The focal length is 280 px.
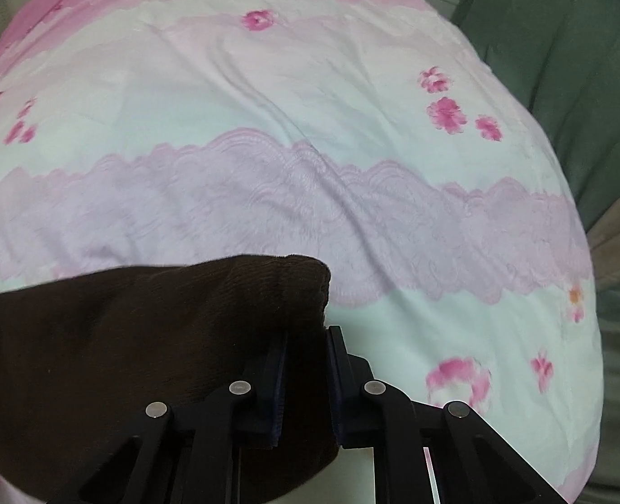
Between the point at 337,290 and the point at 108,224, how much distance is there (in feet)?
0.660

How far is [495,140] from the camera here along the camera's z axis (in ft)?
0.826

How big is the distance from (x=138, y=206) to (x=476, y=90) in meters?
0.406

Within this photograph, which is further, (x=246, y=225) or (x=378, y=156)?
(x=378, y=156)

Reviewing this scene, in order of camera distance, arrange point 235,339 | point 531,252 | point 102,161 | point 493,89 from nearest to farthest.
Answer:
point 235,339, point 102,161, point 531,252, point 493,89

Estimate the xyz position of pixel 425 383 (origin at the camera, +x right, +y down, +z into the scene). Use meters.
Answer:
(0.090, 0.101, 0.185)

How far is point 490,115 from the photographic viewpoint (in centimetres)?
25.9

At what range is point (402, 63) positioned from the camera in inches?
10.93

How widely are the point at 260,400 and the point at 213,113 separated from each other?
240 millimetres

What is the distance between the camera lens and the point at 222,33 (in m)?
0.265

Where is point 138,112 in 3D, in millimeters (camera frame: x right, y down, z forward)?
(-175, -146, 221)

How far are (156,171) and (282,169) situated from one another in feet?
0.359

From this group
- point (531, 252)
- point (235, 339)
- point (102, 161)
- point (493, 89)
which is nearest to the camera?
point (235, 339)

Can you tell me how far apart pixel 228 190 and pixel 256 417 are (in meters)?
0.175

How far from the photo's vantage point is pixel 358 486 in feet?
0.519

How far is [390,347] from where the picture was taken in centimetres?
19.2

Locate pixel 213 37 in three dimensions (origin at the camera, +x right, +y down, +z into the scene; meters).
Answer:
(-0.121, -0.276, 0.262)

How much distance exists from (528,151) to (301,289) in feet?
1.158

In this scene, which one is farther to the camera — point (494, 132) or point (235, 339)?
point (494, 132)

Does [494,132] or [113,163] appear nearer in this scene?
[113,163]

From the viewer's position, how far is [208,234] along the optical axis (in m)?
0.199

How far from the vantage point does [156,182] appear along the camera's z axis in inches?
8.03

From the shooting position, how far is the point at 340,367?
0.079 metres
